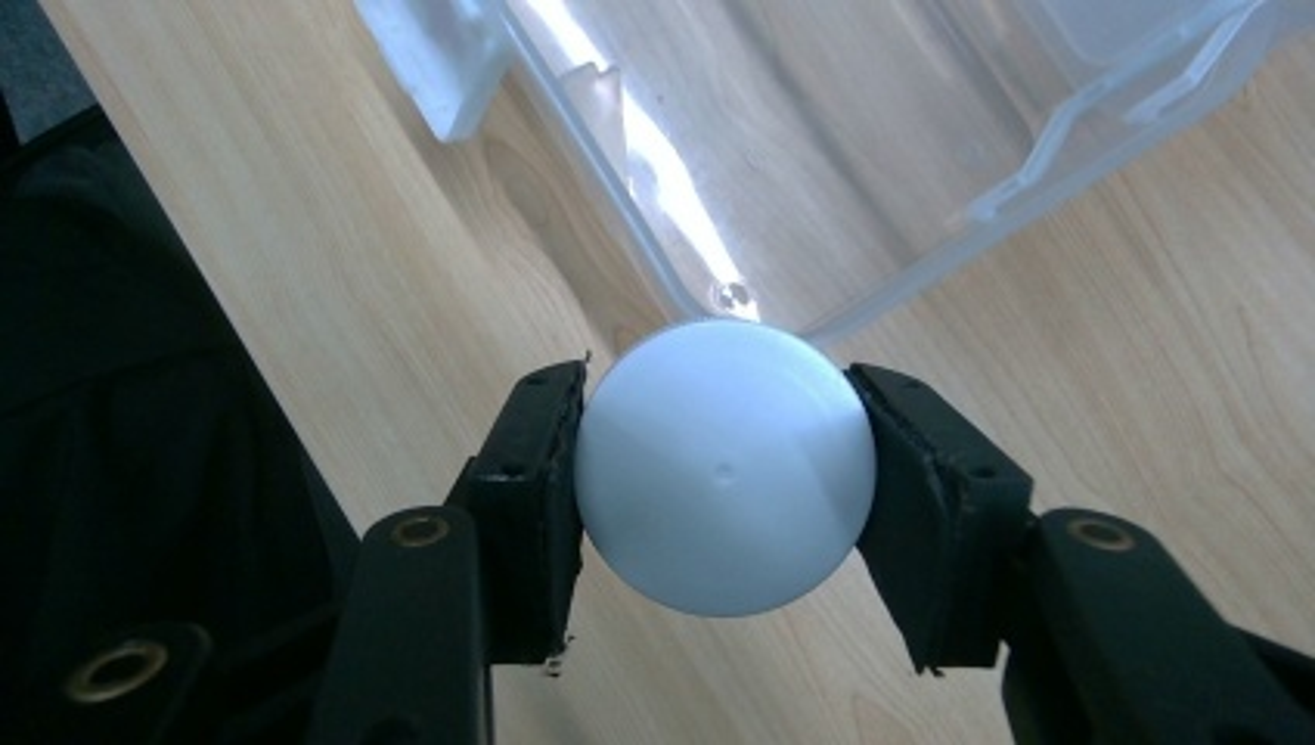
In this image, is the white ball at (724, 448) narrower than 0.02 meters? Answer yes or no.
no
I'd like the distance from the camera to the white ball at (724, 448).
8.4 centimeters
